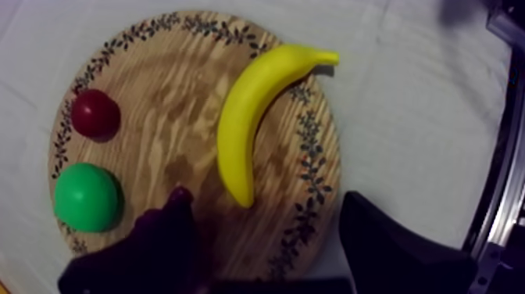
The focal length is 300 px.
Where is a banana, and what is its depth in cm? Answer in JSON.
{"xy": [249, 117], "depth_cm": 25.5}
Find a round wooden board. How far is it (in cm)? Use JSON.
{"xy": [168, 89], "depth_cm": 30.9}
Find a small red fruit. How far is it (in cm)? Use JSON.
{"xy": [96, 113], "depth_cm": 26.9}
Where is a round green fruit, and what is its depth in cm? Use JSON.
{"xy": [87, 195], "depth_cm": 24.5}
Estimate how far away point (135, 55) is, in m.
0.314
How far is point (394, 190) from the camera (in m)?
0.262
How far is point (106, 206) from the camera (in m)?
0.259
